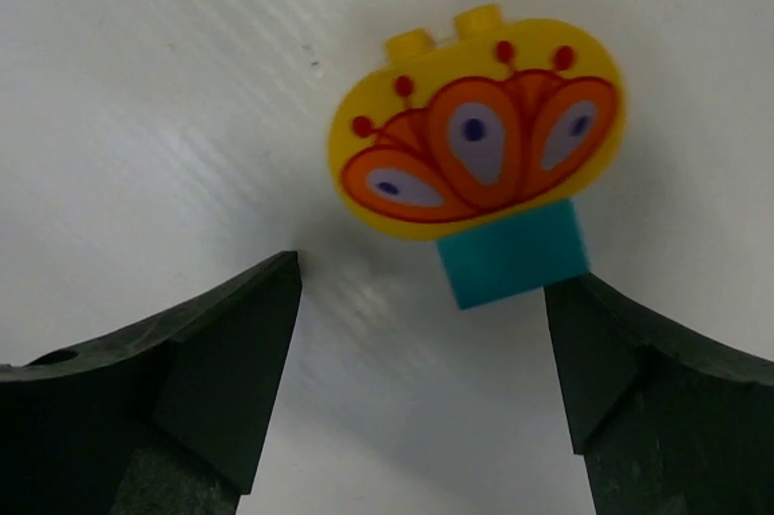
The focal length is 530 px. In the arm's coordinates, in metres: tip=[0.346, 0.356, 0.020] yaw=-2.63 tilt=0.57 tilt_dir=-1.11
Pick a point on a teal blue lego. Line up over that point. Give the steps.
Teal blue lego: at (528, 250)
Spot straight below the gripper: (419, 263)
Error right in the picture ≈ 0.025 m
Error up in the picture ≈ 0.017 m
Picture right, in the arm's axes = (cos(yaw), sin(yaw)) = (cos(-2.63), sin(-2.63)) = (-0.872, -0.490)
Picture up, in the arm's axes = (-sin(yaw), cos(yaw)) = (0.490, -0.872)
Move = error right × picture right + error up × picture up = 0.025 × (-0.872, -0.490) + 0.017 × (0.490, -0.872) = (-0.013, -0.027) m
New position = tip + move = (0.346, 0.356) + (-0.013, -0.027) = (0.333, 0.329) m
Length of the move = √((-0.013)² + (-0.027)²) = 0.030 m
Already lined up (within 0.02 m)? 0.030 ≥ 0.02, so no
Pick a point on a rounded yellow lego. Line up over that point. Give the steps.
Rounded yellow lego: at (492, 126)
Spot straight below the gripper: (419, 263)
Error right in the picture ≈ 0.016 m
Error up in the picture ≈ 0.044 m
Picture right, in the arm's axes = (cos(yaw), sin(yaw)) = (cos(-2.63), sin(-2.63)) = (-0.872, -0.490)
Picture up, in the arm's axes = (-sin(yaw), cos(yaw)) = (0.490, -0.872)
Move = error right × picture right + error up × picture up = 0.016 × (-0.872, -0.490) + 0.044 × (0.490, -0.872) = (0.008, -0.046) m
New position = tip + move = (0.346, 0.356) + (0.008, -0.046) = (0.354, 0.310) m
Length of the move = √(0.008² + (-0.046)²) = 0.047 m
Already lined up (within 0.02 m)? 0.047 ≥ 0.02, so no
